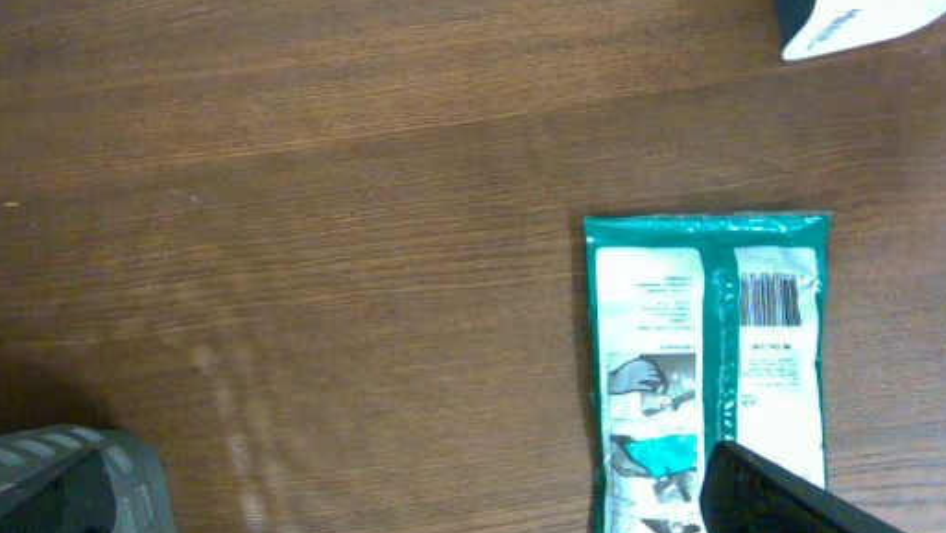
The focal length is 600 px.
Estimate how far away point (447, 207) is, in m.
0.378
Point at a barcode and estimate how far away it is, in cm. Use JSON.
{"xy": [768, 288], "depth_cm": 34.6}
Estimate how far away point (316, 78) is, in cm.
38.8
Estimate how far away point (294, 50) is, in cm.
38.9
